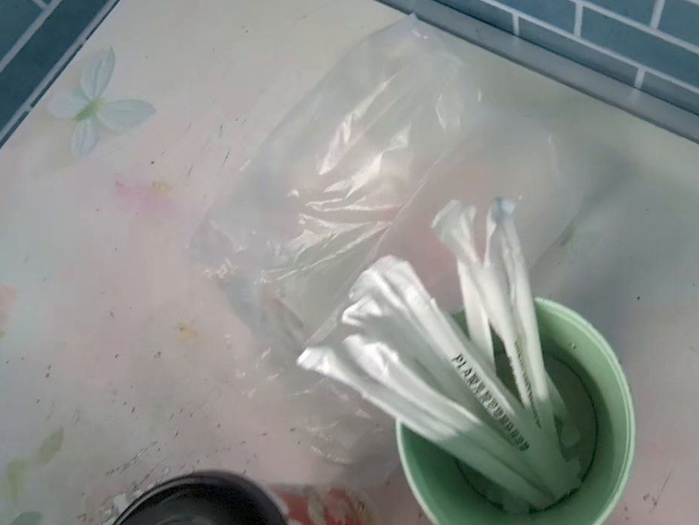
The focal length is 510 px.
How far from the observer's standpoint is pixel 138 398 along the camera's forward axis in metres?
0.461

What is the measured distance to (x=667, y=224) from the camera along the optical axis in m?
0.351

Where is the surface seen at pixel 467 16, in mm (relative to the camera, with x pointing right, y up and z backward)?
(116, 221, -479)

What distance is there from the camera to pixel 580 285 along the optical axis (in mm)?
363

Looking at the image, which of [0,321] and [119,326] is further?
[0,321]

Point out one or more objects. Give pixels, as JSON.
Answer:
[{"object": "adjoining straw cup", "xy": [522, 505]}]

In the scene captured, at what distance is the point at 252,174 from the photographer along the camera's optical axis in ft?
1.580

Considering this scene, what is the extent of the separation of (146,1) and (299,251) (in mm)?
331

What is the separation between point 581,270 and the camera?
0.365 metres

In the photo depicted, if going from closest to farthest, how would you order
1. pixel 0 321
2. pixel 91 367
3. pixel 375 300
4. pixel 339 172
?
pixel 375 300
pixel 339 172
pixel 91 367
pixel 0 321

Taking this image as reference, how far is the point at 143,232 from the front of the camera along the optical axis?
20.07 inches

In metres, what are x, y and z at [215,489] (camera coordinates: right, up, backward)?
(-0.052, -0.089, -0.229)

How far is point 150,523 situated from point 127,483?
24.5 centimetres

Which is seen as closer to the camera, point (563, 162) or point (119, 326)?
point (563, 162)

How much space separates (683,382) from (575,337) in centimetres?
16.6

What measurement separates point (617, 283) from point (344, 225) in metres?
0.225

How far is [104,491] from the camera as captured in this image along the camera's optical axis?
44.7 cm

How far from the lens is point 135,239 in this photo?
510 millimetres
